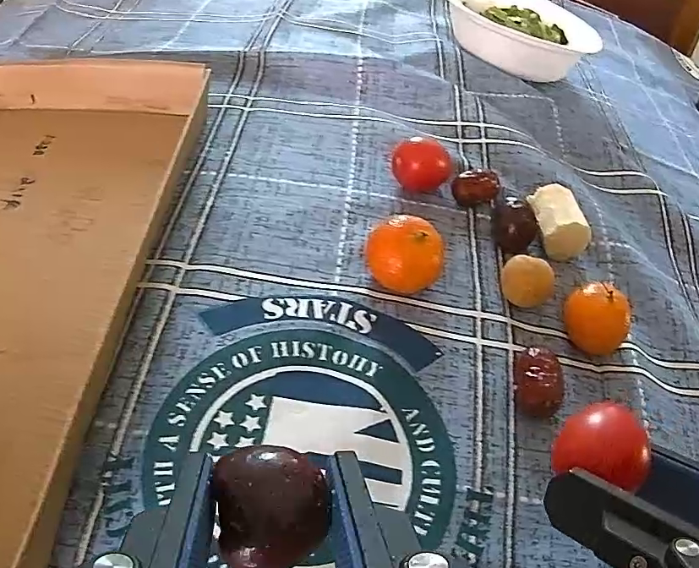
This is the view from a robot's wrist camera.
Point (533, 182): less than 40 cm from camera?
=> Yes.
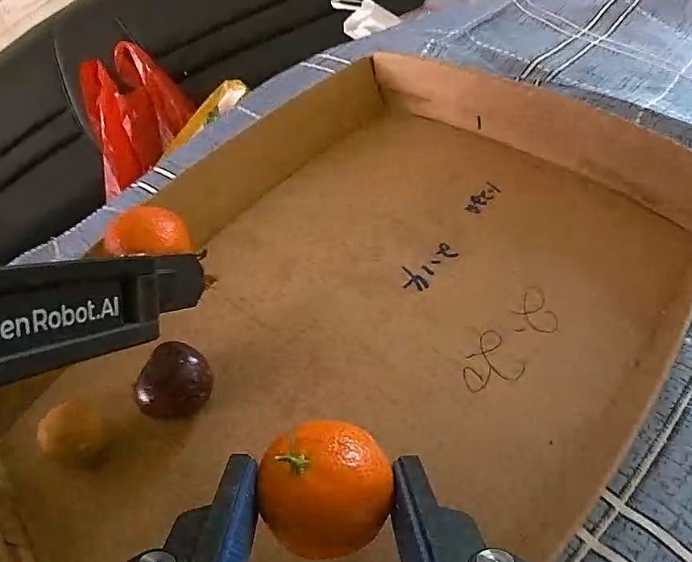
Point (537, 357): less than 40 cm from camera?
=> Yes.
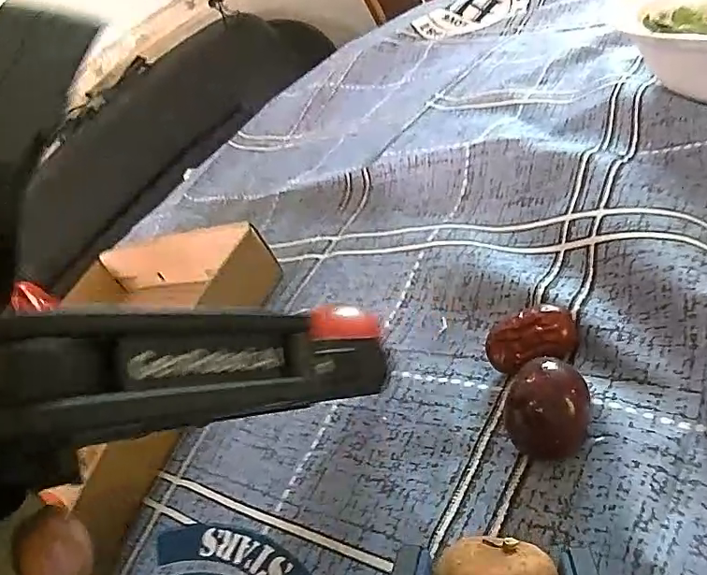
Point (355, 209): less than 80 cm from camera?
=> Yes.
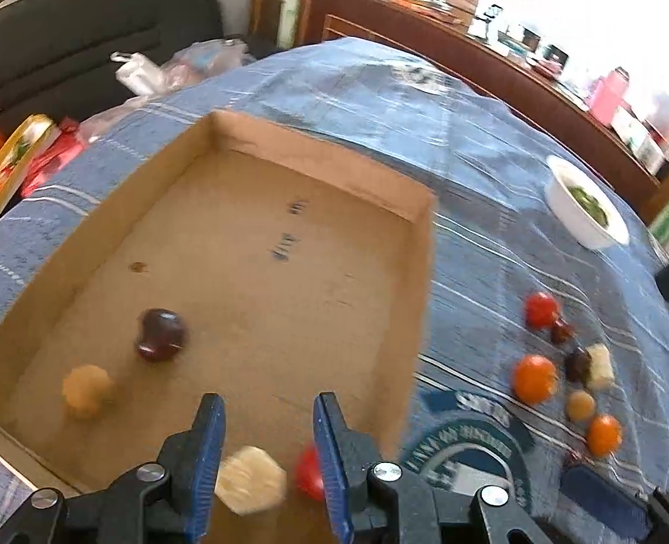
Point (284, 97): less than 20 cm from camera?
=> No.
